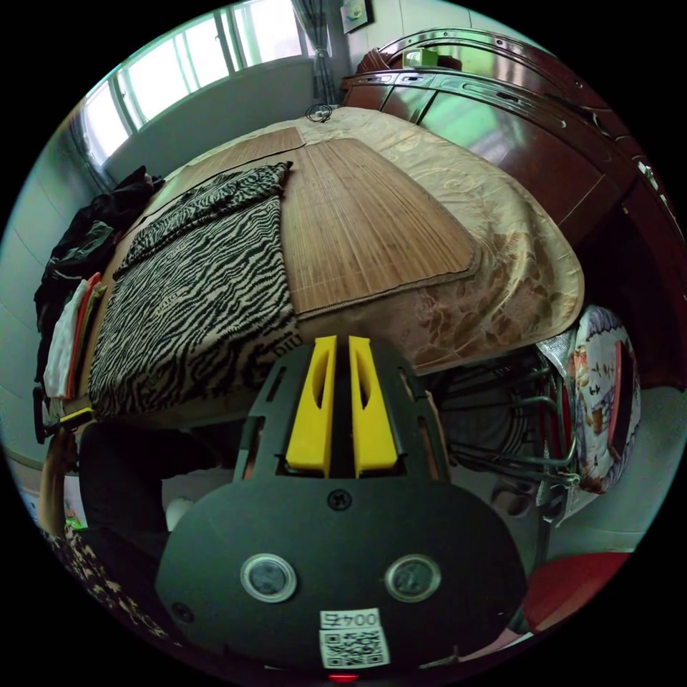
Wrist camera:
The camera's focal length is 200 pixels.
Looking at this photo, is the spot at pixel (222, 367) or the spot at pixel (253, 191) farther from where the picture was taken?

The spot at pixel (253, 191).

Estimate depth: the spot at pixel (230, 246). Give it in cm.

~28.8 cm.

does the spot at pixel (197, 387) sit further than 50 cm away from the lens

Nope.

